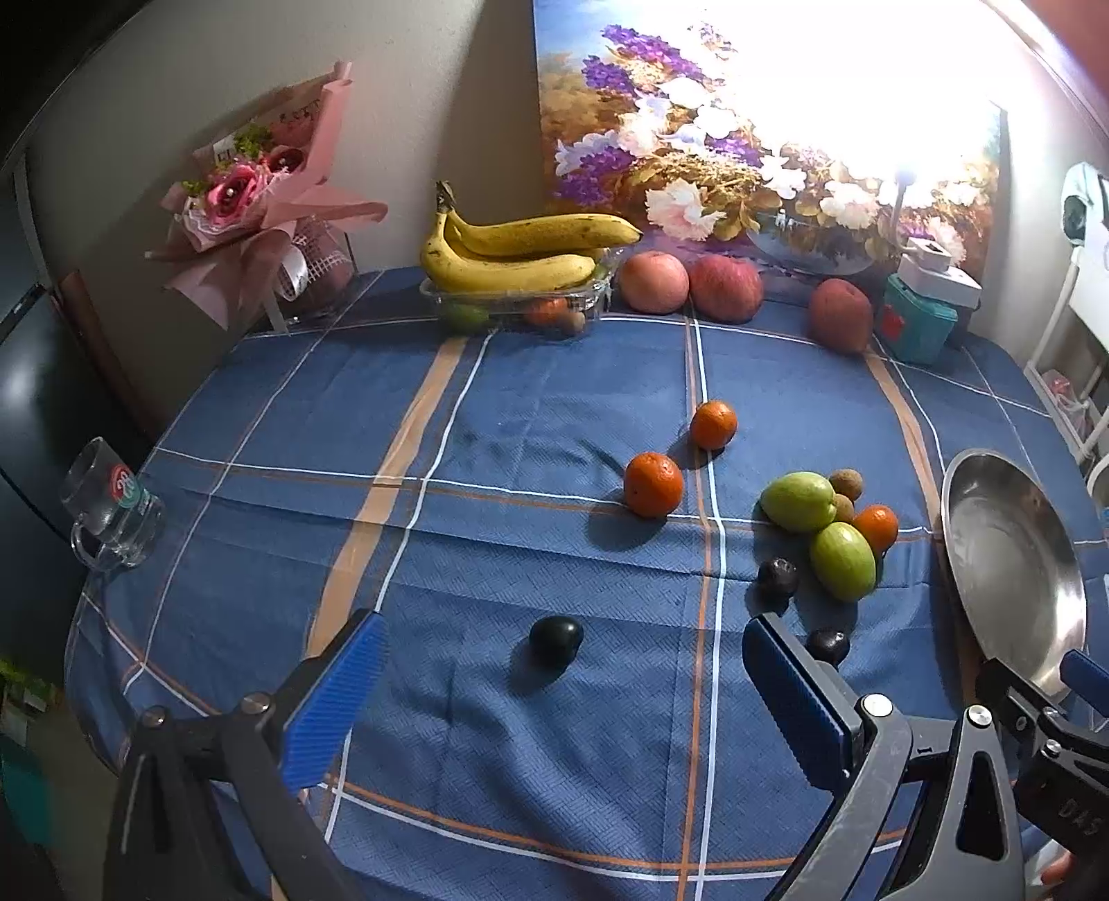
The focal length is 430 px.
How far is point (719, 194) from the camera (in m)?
0.36
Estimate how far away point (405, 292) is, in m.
0.49
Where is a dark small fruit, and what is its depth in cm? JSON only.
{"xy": [830, 646], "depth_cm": 19.1}
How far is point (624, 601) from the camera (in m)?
0.24
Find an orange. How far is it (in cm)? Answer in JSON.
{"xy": [652, 479], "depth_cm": 24.9}
